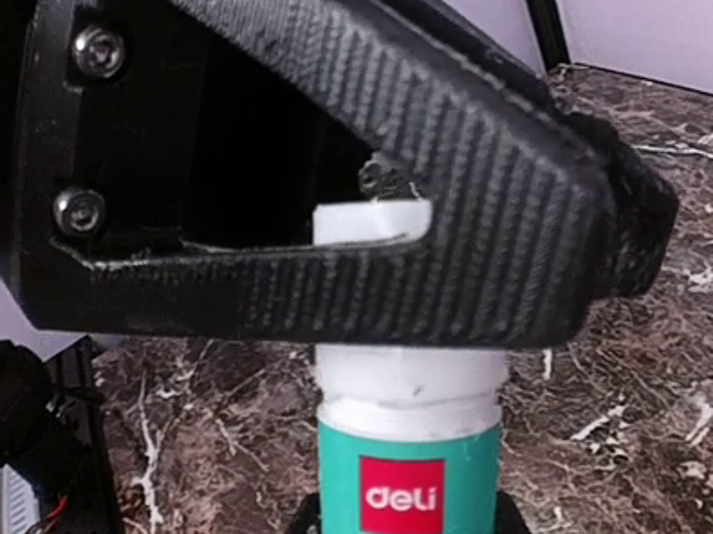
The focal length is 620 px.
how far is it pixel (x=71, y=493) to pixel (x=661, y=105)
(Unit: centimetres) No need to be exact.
70 cm
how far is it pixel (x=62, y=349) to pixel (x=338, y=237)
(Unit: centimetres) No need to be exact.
72 cm
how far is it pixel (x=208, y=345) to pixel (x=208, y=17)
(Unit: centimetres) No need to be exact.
55 cm
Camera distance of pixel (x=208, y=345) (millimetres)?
586 mm
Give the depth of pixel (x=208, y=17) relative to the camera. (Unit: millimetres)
65 mm
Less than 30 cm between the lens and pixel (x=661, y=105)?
no
